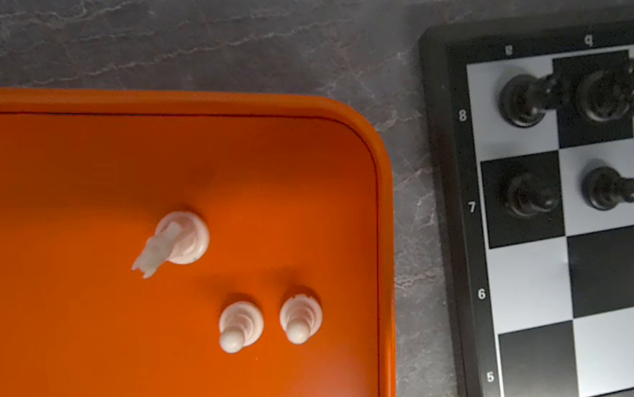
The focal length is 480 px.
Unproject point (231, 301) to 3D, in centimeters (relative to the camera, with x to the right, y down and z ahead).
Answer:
(-3.0, 3.7, 19.1)

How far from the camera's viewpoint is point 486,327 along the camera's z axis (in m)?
0.17

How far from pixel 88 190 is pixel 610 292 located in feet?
0.66

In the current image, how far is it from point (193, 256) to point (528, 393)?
137mm

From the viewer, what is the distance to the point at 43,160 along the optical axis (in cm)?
19.2

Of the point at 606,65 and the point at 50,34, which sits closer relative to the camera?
the point at 606,65

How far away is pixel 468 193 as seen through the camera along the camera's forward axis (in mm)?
173

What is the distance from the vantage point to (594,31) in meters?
0.17

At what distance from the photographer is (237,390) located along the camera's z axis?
193mm

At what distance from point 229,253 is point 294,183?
3.5 centimetres

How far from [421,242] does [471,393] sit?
0.06 meters

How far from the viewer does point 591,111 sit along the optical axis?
0.16 metres

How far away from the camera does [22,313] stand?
195mm

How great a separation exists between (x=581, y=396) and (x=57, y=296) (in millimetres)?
203

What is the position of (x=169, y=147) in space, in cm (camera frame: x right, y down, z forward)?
(-5.0, -1.6, 19.0)

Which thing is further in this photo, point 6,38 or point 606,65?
point 6,38

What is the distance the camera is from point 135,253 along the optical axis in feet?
0.63

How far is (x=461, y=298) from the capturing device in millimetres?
177

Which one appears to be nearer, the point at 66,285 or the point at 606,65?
the point at 606,65

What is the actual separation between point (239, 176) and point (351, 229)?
45mm

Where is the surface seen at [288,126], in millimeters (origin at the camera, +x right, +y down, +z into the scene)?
(-8, -24, 187)
